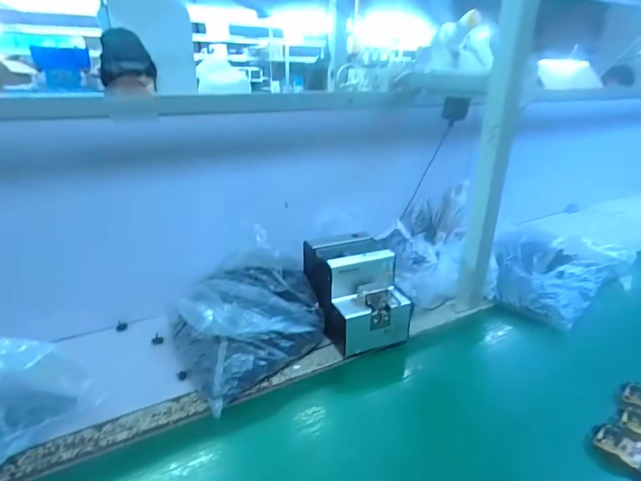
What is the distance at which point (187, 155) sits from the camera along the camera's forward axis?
1.038 metres

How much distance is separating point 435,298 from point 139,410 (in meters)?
0.563

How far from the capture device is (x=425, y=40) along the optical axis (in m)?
1.233

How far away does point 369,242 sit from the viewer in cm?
74.7

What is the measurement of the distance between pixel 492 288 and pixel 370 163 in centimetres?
39.1

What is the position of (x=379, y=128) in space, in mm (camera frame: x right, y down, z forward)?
(137, -260, 925)

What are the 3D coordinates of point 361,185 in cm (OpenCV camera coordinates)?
(9.8, -13.2, 95.7)

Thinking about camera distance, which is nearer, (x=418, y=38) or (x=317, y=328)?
(x=317, y=328)

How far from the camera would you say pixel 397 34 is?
1.237 m

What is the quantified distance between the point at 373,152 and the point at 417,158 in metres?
0.103

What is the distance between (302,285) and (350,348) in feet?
0.496

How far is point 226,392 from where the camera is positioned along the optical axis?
1.812ft

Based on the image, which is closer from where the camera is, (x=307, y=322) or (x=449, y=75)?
(x=307, y=322)

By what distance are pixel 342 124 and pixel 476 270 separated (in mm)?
451

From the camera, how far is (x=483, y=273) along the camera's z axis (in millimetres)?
776

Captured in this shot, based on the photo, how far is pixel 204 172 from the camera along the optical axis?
1.069 meters

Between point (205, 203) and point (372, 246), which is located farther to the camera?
point (205, 203)

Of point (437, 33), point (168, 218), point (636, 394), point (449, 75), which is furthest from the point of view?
point (437, 33)

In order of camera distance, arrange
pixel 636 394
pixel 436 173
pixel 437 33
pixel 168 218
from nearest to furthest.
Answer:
pixel 636 394 < pixel 436 173 < pixel 168 218 < pixel 437 33

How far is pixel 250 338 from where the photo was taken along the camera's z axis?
0.598 meters

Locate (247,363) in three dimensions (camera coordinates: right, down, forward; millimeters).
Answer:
(-106, 180, 579)

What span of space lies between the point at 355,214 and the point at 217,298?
447 mm

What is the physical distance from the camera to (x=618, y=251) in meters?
0.952
